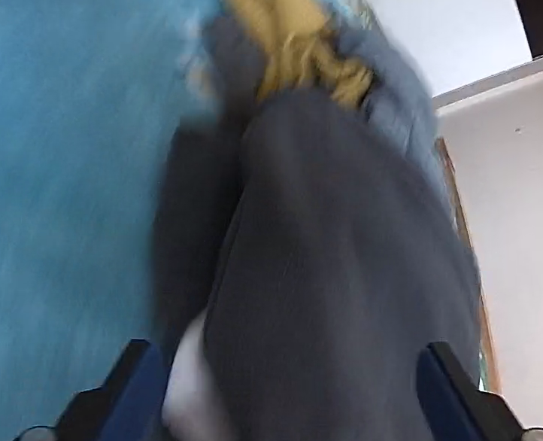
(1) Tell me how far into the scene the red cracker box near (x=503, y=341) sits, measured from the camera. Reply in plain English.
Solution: I can't tell, because I don't see any red cracker box.
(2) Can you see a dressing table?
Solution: No.
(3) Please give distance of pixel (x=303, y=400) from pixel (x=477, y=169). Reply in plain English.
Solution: The straight-line distance between pixel (x=303, y=400) and pixel (x=477, y=169) is 313.1 cm.
